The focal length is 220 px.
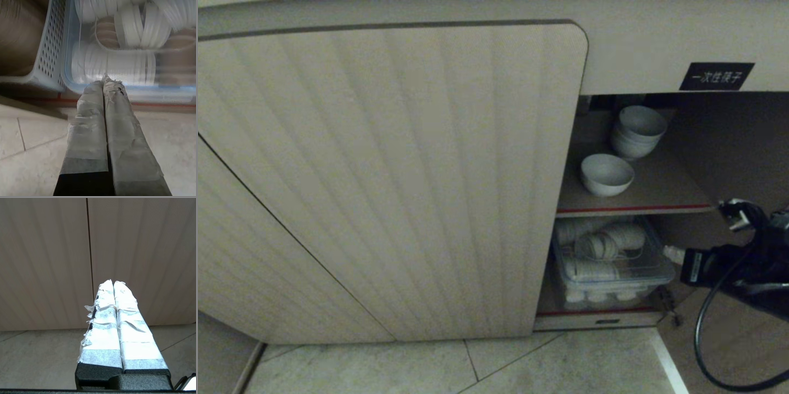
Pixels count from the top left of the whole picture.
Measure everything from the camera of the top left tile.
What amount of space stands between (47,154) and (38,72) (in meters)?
0.344

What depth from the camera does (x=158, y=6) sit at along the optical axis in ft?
1.276

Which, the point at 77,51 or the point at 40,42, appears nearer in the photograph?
the point at 77,51

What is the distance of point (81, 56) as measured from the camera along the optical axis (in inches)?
15.97

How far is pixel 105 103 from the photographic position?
11.1 cm

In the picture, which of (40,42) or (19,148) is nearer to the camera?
(40,42)

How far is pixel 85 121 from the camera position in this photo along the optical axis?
0.325 ft

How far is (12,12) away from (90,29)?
0.503 ft

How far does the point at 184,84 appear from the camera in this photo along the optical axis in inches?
13.52

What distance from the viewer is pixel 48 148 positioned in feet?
2.331

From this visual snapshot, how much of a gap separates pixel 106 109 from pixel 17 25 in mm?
379

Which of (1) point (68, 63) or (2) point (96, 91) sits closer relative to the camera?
(2) point (96, 91)

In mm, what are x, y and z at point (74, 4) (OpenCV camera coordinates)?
(-48, -187, 436)

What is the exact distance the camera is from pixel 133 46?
40.4cm

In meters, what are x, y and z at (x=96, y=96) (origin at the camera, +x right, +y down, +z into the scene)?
(-0.001, -0.001, 0.113)

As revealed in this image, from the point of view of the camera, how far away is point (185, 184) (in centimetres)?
59.5

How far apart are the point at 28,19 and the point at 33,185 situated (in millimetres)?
519
